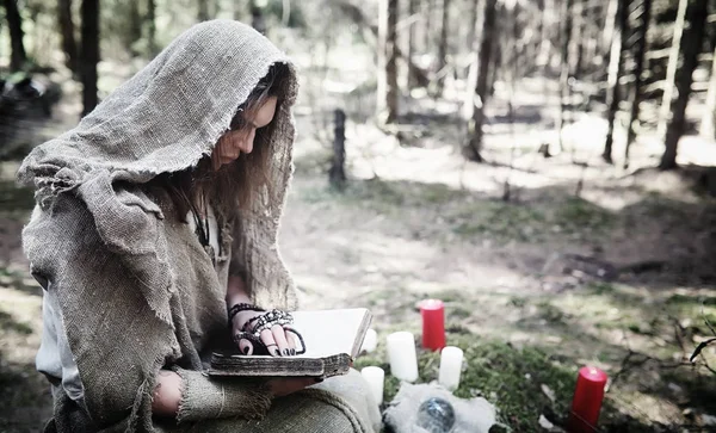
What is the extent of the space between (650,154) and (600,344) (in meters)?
7.83

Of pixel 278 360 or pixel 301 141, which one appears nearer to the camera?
pixel 278 360

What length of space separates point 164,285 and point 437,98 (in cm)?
1530

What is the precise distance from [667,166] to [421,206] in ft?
14.5

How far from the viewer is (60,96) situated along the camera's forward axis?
1282cm

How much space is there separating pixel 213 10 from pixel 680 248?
14561 mm

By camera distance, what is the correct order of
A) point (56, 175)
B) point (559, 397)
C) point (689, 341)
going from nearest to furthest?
1. point (56, 175)
2. point (559, 397)
3. point (689, 341)

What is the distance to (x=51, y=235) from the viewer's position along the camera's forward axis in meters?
1.42

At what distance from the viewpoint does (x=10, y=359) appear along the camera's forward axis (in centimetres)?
334

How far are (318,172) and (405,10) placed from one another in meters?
13.8

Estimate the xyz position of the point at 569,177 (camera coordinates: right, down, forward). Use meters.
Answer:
(3.93, -0.73, 9.20)

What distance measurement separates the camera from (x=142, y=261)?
4.72 feet

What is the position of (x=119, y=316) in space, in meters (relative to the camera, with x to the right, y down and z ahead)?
(-0.71, 0.30, 1.48)

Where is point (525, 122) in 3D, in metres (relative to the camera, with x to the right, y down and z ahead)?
(4.93, -2.77, 14.56)

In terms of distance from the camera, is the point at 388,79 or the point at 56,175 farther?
the point at 388,79

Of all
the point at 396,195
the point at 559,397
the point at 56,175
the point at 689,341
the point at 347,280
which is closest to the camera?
the point at 56,175

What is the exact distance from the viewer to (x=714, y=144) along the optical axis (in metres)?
9.62

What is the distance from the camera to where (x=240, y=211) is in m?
2.29

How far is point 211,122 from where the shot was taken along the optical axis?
1.67 meters

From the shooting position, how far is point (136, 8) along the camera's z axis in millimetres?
17422

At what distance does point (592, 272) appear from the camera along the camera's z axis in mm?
5660

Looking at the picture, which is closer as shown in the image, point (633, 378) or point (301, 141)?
point (633, 378)

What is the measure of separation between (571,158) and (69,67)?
14981 mm
